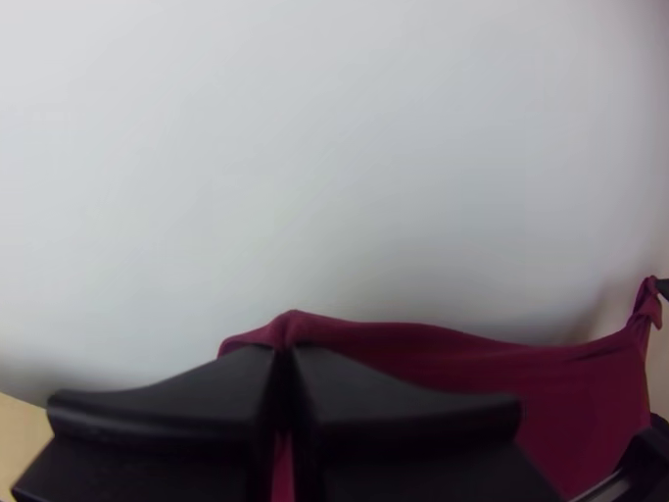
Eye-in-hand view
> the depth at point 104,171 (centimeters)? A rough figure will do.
25 cm.
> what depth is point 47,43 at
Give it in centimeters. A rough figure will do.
19 cm.
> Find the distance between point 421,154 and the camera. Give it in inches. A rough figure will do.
13 in.
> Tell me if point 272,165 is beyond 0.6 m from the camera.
No.
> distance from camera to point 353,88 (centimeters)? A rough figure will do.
29 cm.
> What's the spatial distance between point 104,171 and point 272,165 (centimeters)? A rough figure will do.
16 cm.
